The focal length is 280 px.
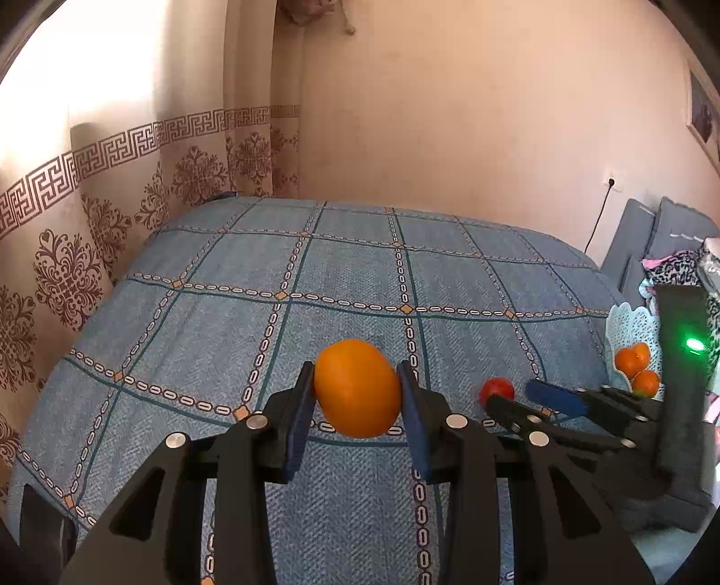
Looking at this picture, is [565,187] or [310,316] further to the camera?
[565,187]

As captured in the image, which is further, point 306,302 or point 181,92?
point 181,92

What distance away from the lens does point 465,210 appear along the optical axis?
3.638 feet

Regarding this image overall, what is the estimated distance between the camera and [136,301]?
9.14 inches

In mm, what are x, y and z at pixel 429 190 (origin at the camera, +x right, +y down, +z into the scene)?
(290, -422, 1074)

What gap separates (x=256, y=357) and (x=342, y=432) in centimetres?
12.9

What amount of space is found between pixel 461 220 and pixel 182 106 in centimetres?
59.2

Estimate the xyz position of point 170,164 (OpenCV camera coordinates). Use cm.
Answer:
(-36.8, -25.1, 40.7)

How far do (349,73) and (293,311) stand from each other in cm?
100.6

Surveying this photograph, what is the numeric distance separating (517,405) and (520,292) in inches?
8.57

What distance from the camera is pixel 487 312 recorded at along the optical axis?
287 mm

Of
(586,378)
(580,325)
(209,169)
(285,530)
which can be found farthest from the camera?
(209,169)

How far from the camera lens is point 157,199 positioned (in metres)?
0.346

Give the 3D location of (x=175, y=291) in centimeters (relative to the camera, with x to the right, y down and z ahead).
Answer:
(-20.1, -0.2, 25.4)

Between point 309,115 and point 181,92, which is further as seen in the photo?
point 309,115

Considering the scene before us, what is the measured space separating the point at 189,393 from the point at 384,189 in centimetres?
106.7

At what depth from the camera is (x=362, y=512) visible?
130mm

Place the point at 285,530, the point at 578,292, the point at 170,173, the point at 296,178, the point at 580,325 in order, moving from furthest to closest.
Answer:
the point at 296,178
the point at 170,173
the point at 578,292
the point at 580,325
the point at 285,530

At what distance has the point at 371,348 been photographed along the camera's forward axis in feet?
0.375

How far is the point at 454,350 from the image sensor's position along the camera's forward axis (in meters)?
0.242

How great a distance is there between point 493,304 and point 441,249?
0.123 metres

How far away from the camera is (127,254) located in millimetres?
336

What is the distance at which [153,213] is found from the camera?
1.138ft
